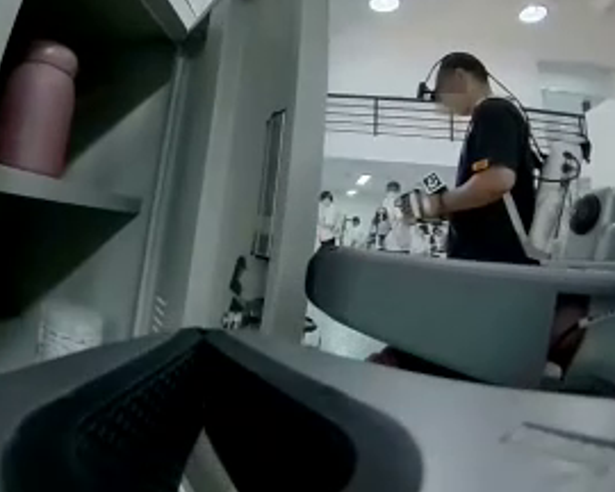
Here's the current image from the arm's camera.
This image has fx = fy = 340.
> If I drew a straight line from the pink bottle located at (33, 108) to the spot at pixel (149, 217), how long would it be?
Around 0.197m, point to point.
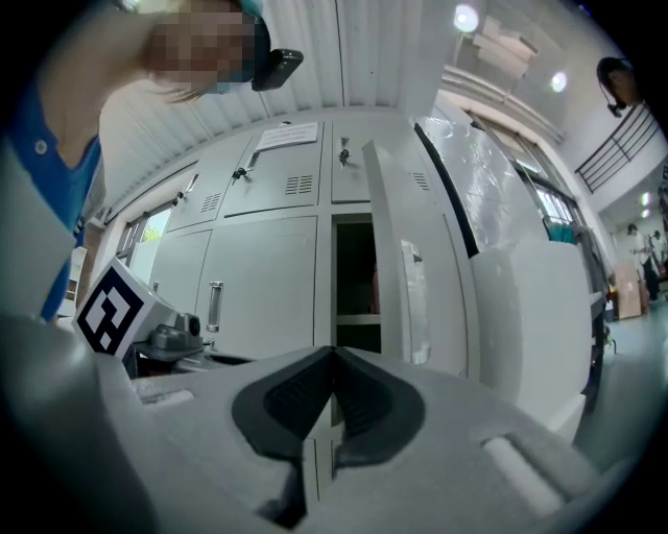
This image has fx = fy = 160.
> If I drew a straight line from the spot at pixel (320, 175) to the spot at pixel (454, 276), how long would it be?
Around 0.388m, point to point.
